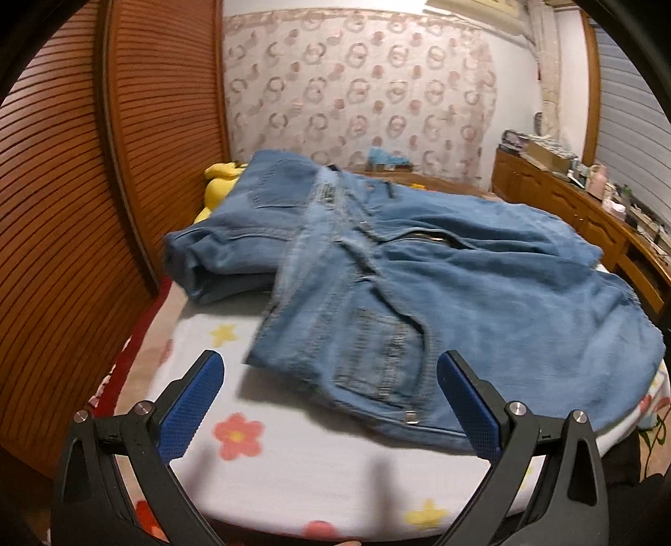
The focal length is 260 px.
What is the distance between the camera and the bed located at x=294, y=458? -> The bed located at x=294, y=458 appears at a camera distance of 13.1cm.
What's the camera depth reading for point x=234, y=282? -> The camera depth at point x=234, y=282 is 22.2cm.
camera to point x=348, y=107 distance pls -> By my estimate, point x=348, y=107 is 169.8cm from the camera.
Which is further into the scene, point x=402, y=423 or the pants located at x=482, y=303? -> Of point x=402, y=423 and the pants located at x=482, y=303, the one sitting further away is the pants located at x=482, y=303.
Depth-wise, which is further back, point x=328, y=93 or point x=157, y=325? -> Seen from the camera, of point x=328, y=93 and point x=157, y=325 the further one is point x=328, y=93.
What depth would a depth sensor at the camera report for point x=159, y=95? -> Measured from the camera, point x=159, y=95 is 51.8cm away.
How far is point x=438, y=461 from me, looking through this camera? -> From where the picture was taken, point x=438, y=461 is about 12.4cm away.
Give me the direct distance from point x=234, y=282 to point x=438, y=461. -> The 3D distance between point x=234, y=282 and point x=438, y=461 comes to 21.3cm.
